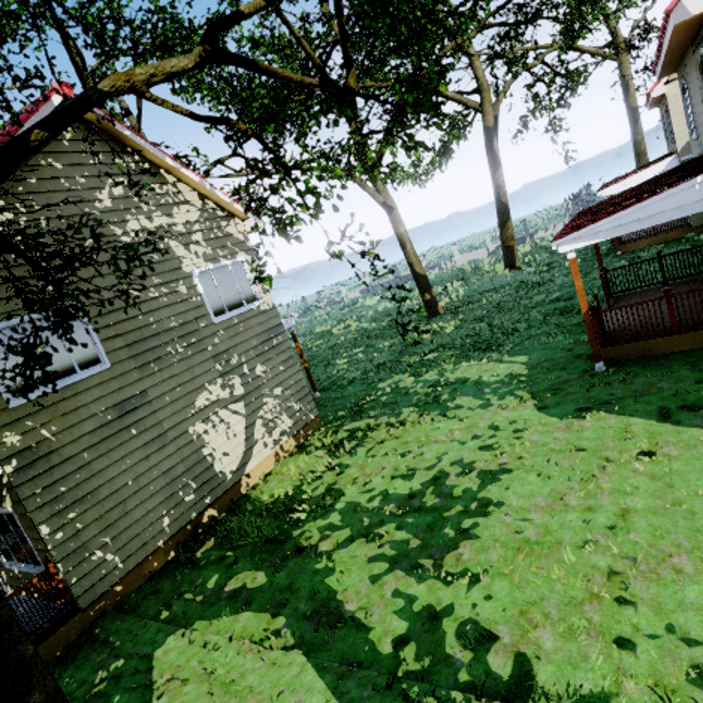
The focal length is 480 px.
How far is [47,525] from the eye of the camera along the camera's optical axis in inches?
309

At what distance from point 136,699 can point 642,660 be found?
6.06 m

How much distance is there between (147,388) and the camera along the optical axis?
1000cm

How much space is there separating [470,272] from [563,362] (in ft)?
76.9

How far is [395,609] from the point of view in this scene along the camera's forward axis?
242 inches

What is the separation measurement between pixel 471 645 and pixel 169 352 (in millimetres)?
8343

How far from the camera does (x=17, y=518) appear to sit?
7951 mm

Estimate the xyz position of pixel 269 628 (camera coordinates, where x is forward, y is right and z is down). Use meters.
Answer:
(6.54, -1.17, 3.94)

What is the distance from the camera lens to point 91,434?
29.0ft

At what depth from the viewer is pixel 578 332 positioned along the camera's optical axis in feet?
48.1

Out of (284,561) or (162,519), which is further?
(162,519)

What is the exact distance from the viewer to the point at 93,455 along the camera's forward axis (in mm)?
8755

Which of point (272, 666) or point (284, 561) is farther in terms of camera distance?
point (284, 561)

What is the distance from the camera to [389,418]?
43.3 ft

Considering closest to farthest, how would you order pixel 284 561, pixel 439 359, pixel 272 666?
pixel 272 666, pixel 284 561, pixel 439 359

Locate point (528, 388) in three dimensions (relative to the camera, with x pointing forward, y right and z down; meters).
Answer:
(11.83, 4.27, 0.93)

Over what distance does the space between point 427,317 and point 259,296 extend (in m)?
13.4

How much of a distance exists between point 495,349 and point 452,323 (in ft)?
17.8

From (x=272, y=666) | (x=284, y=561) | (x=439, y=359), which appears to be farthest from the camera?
(x=439, y=359)

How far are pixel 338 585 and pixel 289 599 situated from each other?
80 cm

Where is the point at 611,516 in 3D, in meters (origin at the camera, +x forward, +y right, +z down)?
(6.52, 3.47, 2.24)

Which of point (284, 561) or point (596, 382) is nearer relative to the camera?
point (284, 561)

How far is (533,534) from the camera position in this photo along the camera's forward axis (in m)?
6.68
